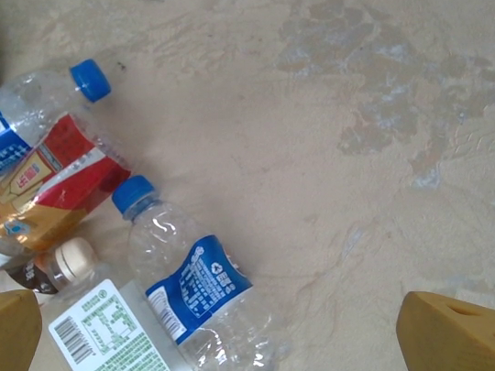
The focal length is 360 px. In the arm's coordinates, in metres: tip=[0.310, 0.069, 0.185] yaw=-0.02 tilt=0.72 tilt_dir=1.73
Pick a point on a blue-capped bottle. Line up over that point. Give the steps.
Blue-capped bottle: at (206, 304)
Where the gripper would land: (254, 282)
Gap right in the picture ≈ -0.027 m
Gap up in the picture ≈ -0.012 m
Picture right, in the arm's axes = (cos(yaw), sin(yaw)) = (cos(-0.02), sin(-0.02)) = (1.000, -0.020)
Picture up, in the arm's axes = (-sin(yaw), cos(yaw)) = (0.020, 1.000)
Move = gap right × picture right + gap up × picture up = -0.027 × (1.000, -0.020) + (-0.012) × (0.020, 1.000) = (-0.027, -0.011) m
Target = tip + move = (0.310, 0.069) + (-0.027, -0.011) = (0.283, 0.058) m
Length of the move = √((-0.027)² + (-0.011)²) = 0.029 m
Lined up before moving (within 0.02 m)? 0.029 ≥ 0.02, so no
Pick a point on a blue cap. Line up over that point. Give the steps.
Blue cap: at (88, 75)
Where the gripper would land: (254, 282)
Gap right in the picture ≈ -0.120 m
Gap up in the picture ≈ 0.149 m
Picture right, in the arm's axes = (cos(yaw), sin(yaw)) = (cos(-0.02), sin(-0.02)) = (1.000, -0.020)
Picture up, in the arm's axes = (-sin(yaw), cos(yaw)) = (0.020, 1.000)
Move = gap right × picture right + gap up × picture up = -0.120 × (1.000, -0.020) + 0.149 × (0.020, 1.000) = (-0.117, 0.151) m
Target = tip + move = (0.310, 0.069) + (-0.117, 0.151) = (0.193, 0.220) m
Length of the move = √((-0.117)² + 0.151²) = 0.191 m
Lined up before moving (within 0.02 m)? 0.191 ≥ 0.02, so no
